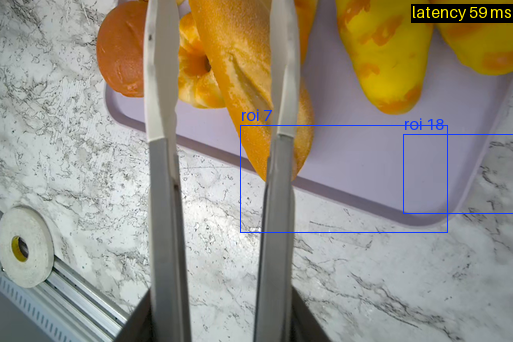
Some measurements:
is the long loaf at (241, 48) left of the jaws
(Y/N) N.
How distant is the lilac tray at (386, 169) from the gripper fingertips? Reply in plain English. 20.9cm from the fingertips.
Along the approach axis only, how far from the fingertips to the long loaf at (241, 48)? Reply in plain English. Roughly 12.4cm ahead of the tips.
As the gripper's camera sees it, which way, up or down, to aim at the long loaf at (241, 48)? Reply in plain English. The answer is up.
